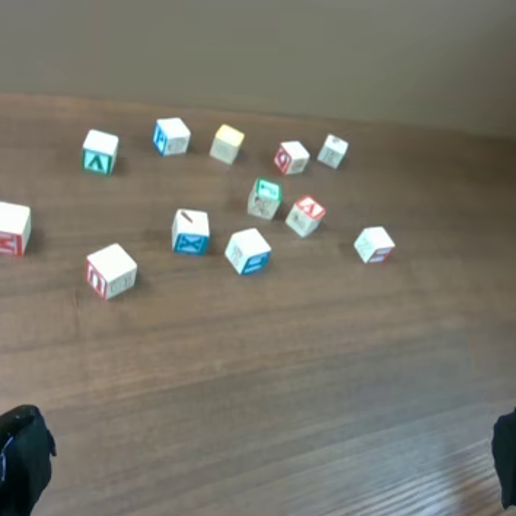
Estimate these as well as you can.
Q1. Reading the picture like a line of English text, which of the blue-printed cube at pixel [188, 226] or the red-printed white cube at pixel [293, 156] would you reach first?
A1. The blue-printed cube.

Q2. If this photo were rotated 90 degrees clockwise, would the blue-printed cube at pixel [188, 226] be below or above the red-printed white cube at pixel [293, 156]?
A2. Above.

